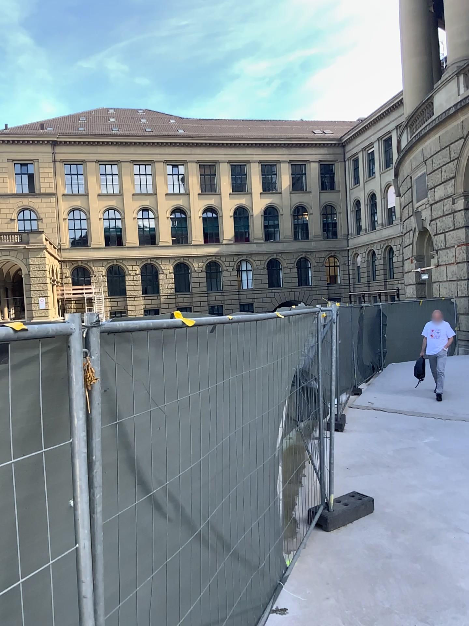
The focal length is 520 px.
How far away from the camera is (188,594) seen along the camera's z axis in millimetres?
2578

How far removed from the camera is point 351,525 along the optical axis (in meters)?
4.53

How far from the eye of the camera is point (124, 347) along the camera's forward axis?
182 centimetres

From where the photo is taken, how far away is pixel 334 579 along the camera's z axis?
3.71 meters

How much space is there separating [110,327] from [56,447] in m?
0.40

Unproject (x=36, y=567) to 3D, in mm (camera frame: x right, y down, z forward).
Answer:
(-649, 860, 1713)

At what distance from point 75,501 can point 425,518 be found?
4002 millimetres

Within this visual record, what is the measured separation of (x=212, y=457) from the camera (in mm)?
3041

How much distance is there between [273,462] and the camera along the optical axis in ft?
13.3

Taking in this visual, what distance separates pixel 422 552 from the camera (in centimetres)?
404

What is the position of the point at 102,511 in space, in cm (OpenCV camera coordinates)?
(-49, 77, 195)

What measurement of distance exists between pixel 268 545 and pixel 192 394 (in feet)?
5.69

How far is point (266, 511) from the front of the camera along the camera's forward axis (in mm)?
3701

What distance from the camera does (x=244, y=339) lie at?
295 cm

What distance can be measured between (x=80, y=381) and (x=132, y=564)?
69 cm

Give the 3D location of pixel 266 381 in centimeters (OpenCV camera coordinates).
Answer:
(24, 55, 382)

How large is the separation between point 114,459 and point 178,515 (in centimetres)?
53
